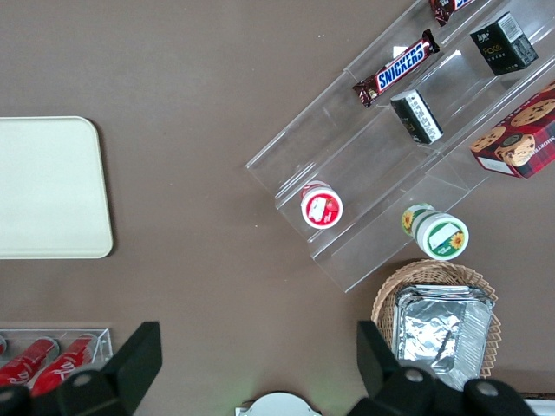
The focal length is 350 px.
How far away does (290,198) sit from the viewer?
583 mm

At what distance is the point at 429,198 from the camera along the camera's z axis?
532 millimetres

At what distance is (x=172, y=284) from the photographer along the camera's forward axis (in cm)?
66.6

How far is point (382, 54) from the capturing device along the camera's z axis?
54.7 centimetres

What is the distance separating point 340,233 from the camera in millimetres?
607

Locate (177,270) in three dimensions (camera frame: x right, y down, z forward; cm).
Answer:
(-20.2, 12.5, 65.8)

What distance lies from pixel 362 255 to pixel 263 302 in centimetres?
22.7

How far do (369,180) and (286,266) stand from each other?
221 millimetres

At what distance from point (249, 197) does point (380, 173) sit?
0.773ft

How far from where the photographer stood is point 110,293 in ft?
2.213

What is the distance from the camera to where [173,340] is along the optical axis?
2.291 feet

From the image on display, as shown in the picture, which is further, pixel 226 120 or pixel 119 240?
pixel 119 240

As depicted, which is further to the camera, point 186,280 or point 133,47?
point 186,280

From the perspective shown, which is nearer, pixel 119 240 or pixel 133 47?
pixel 133 47

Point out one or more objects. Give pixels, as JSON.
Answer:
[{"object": "cream tray", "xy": [48, 185]}]

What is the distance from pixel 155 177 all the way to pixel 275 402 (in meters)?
0.512

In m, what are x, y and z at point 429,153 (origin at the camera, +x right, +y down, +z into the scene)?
(0.244, -0.086, 0.575)

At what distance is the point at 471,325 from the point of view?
0.593 metres
